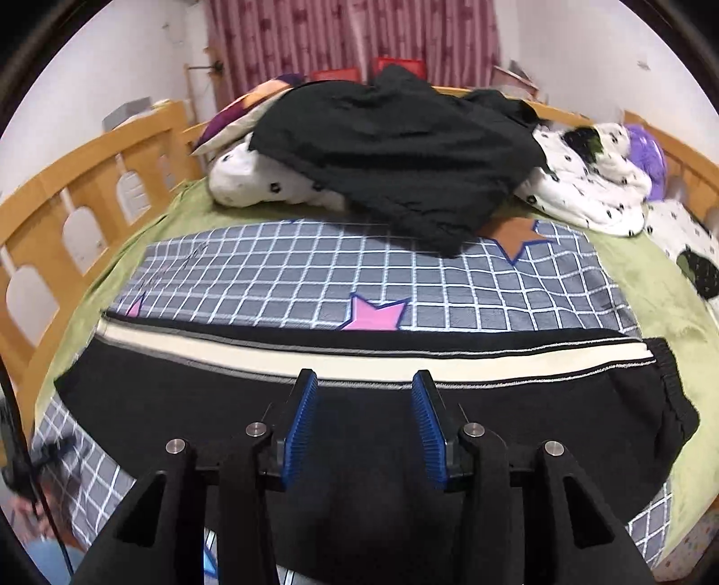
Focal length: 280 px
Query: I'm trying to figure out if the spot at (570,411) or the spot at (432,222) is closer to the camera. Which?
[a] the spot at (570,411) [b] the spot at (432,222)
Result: [a]
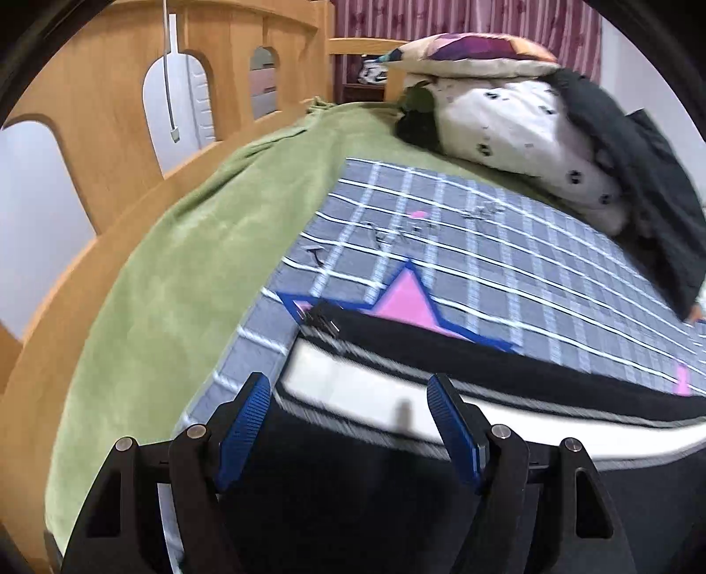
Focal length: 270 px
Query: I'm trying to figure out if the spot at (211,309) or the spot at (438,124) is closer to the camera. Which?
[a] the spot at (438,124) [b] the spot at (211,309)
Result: [b]
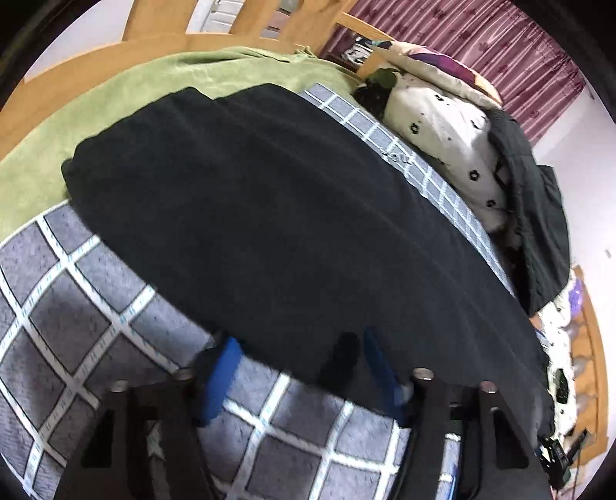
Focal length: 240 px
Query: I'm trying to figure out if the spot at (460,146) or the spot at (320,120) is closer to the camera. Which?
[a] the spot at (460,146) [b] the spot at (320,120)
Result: [b]
